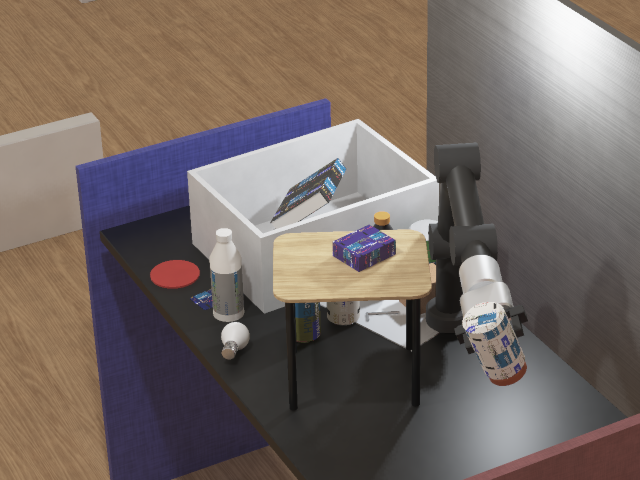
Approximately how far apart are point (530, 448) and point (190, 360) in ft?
3.920

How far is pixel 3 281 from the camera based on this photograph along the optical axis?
4.949 meters

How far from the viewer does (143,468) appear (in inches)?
163.44

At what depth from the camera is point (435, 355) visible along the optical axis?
3.308 metres

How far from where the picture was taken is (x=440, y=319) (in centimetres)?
334.6

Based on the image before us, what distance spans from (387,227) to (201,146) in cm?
58.3

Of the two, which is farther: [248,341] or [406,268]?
[248,341]

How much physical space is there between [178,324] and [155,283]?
15.0 centimetres

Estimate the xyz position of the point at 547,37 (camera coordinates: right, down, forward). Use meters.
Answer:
(0.439, -0.391, 3.465)

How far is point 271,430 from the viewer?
123.27 inches

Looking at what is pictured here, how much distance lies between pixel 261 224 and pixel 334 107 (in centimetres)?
210.5

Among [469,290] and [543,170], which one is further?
[543,170]

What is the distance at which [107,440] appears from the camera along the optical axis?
4072 millimetres

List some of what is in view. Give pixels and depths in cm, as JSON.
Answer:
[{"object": "coaster", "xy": [174, 274], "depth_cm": 355.5}, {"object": "bottle", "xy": [226, 278], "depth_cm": 336.5}]

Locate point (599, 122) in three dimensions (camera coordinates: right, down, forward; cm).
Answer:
(52.6, -22.1, 338.3)

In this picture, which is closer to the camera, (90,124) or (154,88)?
(90,124)

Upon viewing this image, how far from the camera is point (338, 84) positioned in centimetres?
590.7

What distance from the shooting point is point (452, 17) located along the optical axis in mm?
3776
